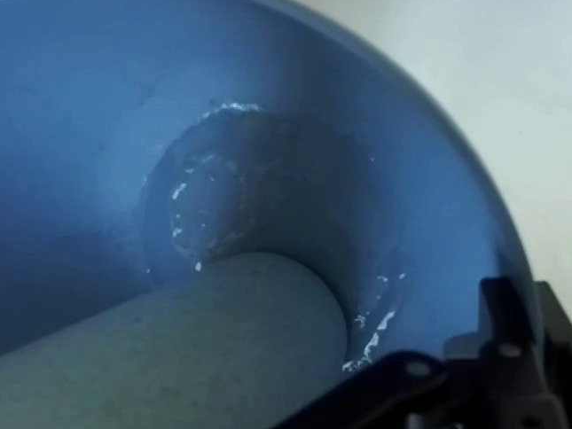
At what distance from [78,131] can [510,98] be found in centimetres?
25.3

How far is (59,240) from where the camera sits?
0.23 meters

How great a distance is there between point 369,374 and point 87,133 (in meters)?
0.13

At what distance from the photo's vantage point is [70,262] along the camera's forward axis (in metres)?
0.23

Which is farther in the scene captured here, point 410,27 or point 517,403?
point 410,27

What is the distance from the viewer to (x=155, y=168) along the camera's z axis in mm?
229

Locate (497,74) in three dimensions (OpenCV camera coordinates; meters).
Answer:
(0.122, -0.082, 0.369)

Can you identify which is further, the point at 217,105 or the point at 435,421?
the point at 217,105

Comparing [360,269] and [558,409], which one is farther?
[360,269]

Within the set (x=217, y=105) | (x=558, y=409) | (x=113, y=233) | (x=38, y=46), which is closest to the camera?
(x=558, y=409)

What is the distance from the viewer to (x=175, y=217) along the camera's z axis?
0.770ft

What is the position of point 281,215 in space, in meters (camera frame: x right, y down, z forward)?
(-0.001, 0.001, 0.223)

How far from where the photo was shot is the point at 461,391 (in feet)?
0.38

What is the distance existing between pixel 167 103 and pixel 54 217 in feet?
0.17

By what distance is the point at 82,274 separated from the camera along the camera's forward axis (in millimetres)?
235

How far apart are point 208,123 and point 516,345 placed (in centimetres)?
13.0

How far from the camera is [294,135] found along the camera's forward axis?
0.21m

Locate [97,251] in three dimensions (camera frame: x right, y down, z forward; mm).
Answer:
(-63, 13, 235)

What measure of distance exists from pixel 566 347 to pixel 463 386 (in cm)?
2.6

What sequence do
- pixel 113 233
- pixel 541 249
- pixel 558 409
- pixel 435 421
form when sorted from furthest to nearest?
pixel 541 249 > pixel 113 233 > pixel 435 421 > pixel 558 409

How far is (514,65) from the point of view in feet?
1.19

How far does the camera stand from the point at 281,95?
203mm

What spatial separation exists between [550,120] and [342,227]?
0.693 feet
